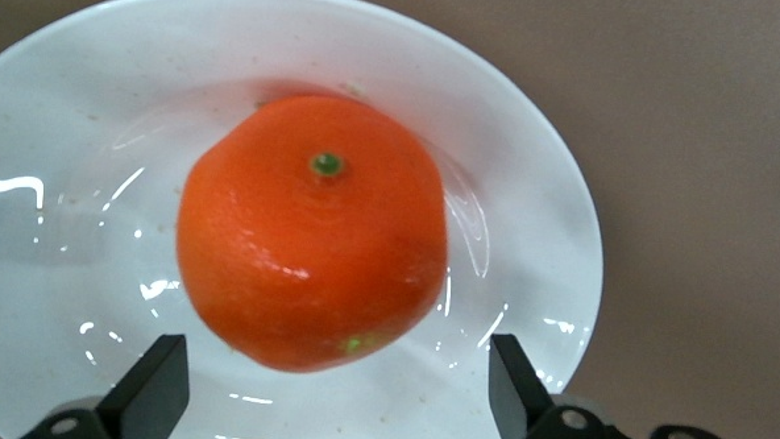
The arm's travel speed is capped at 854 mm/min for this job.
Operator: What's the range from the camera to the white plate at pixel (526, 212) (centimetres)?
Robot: about 16 cm
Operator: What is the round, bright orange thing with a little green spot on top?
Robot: It is a citrus fruit that looks like a mandarin or tangerine.
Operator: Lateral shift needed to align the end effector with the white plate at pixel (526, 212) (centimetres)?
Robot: 6 cm to the right
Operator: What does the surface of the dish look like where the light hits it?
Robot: It is smooth and glossy, with bright white streaks and spots of reflected light.
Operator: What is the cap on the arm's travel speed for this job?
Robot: The arm's travel speed is capped at 854 mm/min.
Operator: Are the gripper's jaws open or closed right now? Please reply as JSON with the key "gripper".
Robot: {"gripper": "open"}
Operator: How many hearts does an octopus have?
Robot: Three hearts
